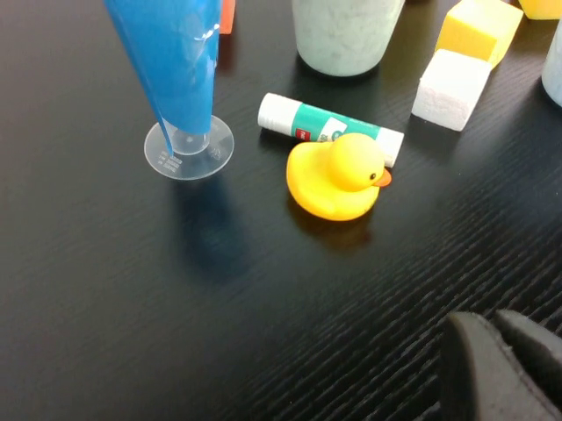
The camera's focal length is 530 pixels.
**how far away is the point at (x=103, y=203) from the camera in this shot
a: 0.581 metres
b: 0.291 metres
c: 1.158 metres
d: 0.146 metres**
b

**How far does the point at (x=175, y=42) lie from the point of view of this shot?
a: 0.141 metres
b: 0.226 metres
c: 0.088 metres**
b

**What's the camera's distance to the point at (x=364, y=255)?
a: 0.274 metres
b: 0.578 metres**
a

**From where this photo was taken, how far away is the point at (x=85, y=165)?
a: 0.141 metres
b: 0.307 metres**
b

